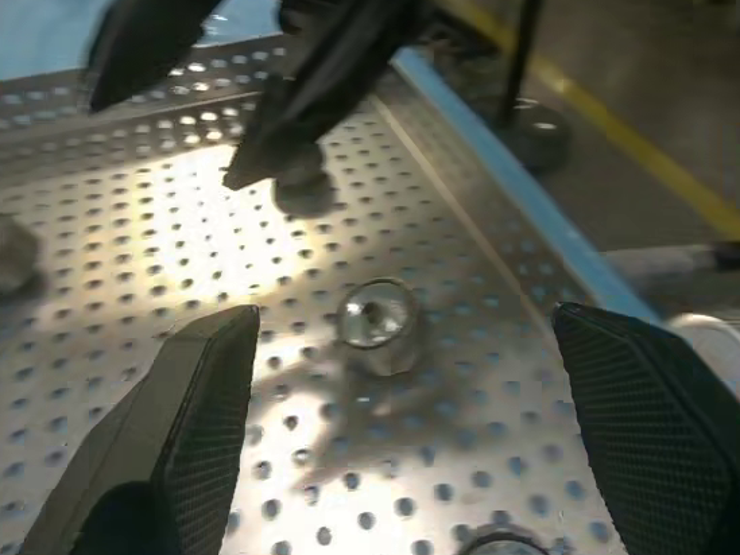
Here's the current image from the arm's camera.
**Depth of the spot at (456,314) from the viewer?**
I'd estimate 23.4 cm.

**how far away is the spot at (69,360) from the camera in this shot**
Looks like 22.3 cm.

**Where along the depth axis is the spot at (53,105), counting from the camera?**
Somewhere near 34.2 cm.

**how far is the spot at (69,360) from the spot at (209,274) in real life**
About 7.2 cm apart.

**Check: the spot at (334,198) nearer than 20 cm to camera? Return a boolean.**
False

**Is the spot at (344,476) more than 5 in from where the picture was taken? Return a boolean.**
True

